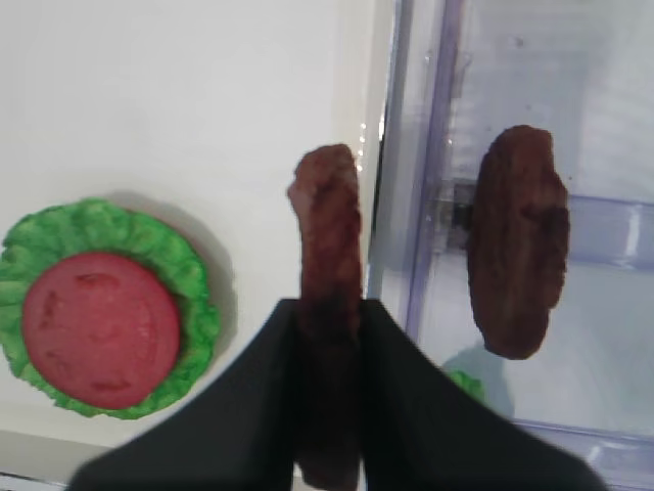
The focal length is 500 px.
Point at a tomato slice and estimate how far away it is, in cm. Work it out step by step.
Pixel: (100, 319)
Opposite edges: (29, 292), (173, 364)
Span in pixels = sqrt((173 - 29)**2 + (364 - 292)**2) = 161 px
True span ~ 7.9 cm
Distance = focal length * true span / span in pixels = 500 * 7.9 / 161 = 24.5 cm
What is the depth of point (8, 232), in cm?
25.1
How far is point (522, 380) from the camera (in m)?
0.272
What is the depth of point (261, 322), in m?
0.276
